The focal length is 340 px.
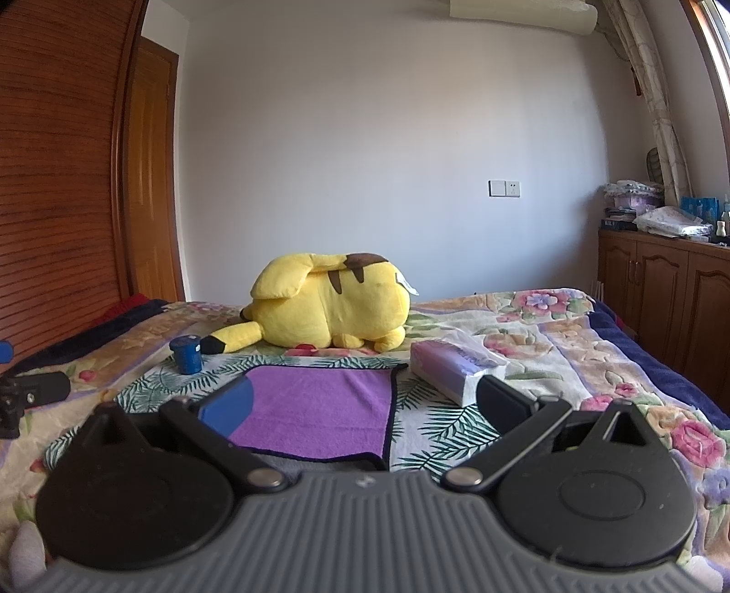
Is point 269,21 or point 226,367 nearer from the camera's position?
point 226,367

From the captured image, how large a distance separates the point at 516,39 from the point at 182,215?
233.6cm

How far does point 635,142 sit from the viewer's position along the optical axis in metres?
1.386

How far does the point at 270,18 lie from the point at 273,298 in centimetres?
198.3

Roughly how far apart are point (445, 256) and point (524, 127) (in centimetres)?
86.9

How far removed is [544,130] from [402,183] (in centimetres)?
87.4

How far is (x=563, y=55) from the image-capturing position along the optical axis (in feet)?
4.417

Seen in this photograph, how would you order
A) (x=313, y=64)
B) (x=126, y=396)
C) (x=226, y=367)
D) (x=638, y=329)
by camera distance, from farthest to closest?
(x=313, y=64) > (x=638, y=329) > (x=226, y=367) > (x=126, y=396)

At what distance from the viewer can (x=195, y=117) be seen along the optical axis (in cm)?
174.3

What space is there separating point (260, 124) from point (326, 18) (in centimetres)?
79.6

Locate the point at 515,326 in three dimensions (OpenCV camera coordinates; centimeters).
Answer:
(39.3, 7.2, 83.2)

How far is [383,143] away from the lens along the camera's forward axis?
1.663 m

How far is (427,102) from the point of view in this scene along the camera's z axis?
1.571 meters

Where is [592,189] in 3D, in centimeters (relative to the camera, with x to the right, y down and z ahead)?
(127.1, -62.0, 152.5)

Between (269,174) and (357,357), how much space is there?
148.1 cm

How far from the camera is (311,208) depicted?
5.915 ft

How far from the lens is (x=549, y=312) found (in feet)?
2.911

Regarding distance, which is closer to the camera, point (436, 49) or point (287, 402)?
point (287, 402)

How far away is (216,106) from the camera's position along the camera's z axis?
1.712 metres

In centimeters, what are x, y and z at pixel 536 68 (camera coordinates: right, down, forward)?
(96.6, -131.7, 140.9)

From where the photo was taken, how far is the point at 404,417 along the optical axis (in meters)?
0.468

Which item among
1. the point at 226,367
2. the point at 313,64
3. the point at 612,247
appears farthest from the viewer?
the point at 313,64
